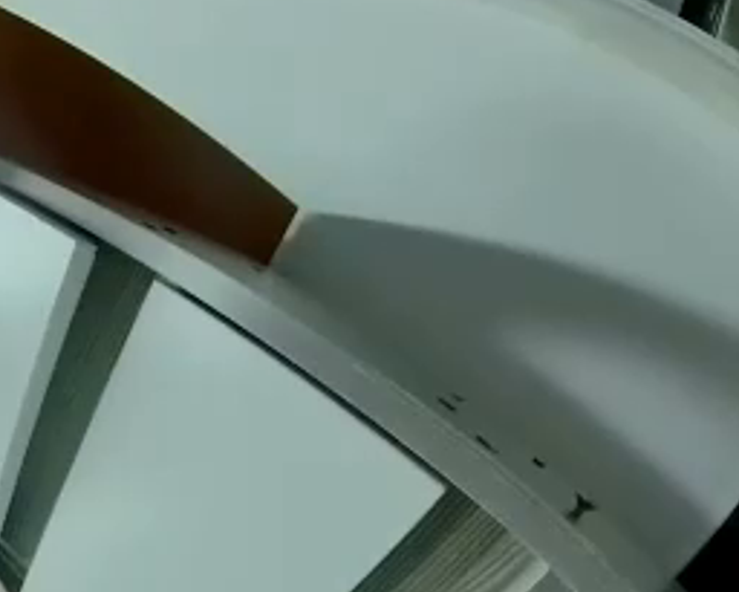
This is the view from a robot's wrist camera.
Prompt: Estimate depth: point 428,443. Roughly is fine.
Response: The depth is 12 centimetres.

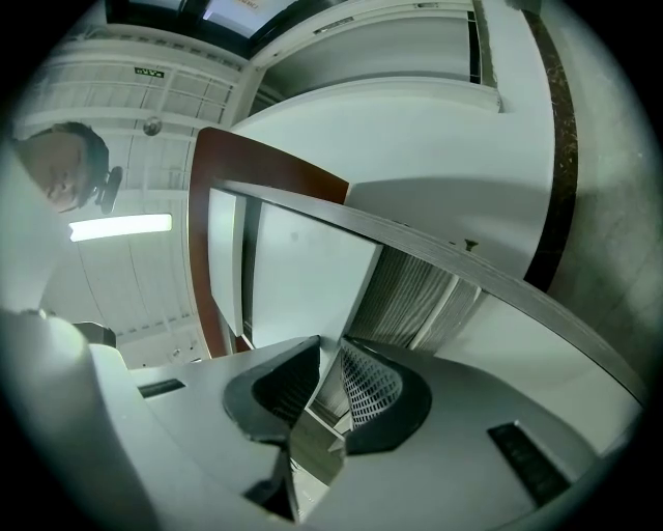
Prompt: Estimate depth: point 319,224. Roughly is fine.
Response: The depth is 11 centimetres.

